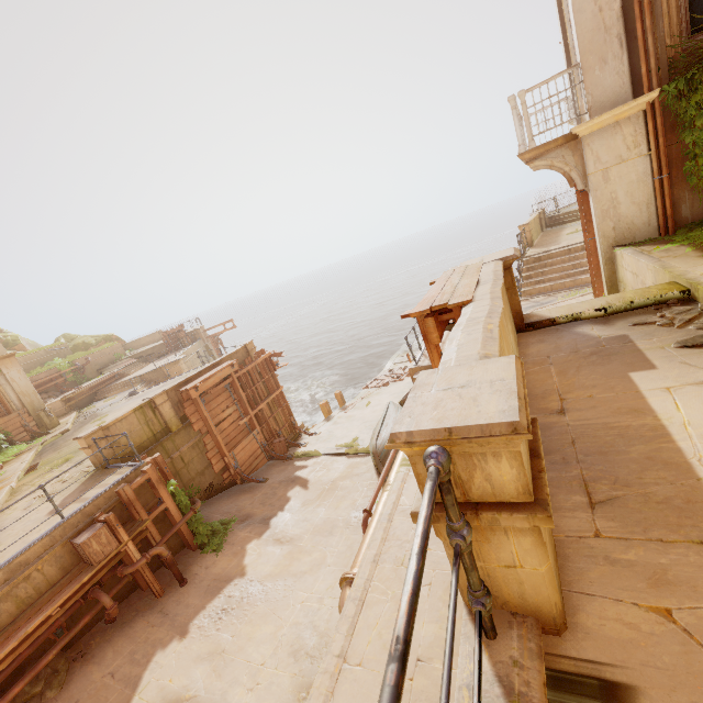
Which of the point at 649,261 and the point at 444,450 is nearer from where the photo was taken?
the point at 444,450

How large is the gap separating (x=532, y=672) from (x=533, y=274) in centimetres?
1552

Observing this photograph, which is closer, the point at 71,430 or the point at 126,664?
the point at 126,664

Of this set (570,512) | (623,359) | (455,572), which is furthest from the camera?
(623,359)

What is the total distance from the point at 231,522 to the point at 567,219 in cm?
2417

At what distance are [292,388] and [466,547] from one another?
35.6m

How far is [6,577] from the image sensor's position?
7.10 metres

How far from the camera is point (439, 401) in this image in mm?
1591

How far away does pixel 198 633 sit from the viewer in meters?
7.79

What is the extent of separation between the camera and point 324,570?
884 centimetres

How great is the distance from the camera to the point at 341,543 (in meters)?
9.60

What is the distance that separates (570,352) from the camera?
4.09 metres

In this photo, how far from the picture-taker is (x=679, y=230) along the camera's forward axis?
6.44 m

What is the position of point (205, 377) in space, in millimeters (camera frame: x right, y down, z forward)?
(-5632, 999, 13602)

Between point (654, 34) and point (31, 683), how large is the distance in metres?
16.2

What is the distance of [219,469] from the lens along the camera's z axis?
13.9 meters

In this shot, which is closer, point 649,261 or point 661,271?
point 661,271

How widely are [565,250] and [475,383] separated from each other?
52.1 ft

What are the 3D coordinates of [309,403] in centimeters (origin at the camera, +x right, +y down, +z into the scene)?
(-368, 453, 3055)

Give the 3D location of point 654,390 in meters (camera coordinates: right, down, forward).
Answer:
(2.54, 0.33, 2.95)

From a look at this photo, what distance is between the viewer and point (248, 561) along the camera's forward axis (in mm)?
9633

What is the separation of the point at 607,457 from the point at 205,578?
10.3 meters

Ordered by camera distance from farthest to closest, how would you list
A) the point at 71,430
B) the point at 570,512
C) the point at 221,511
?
the point at 71,430
the point at 221,511
the point at 570,512
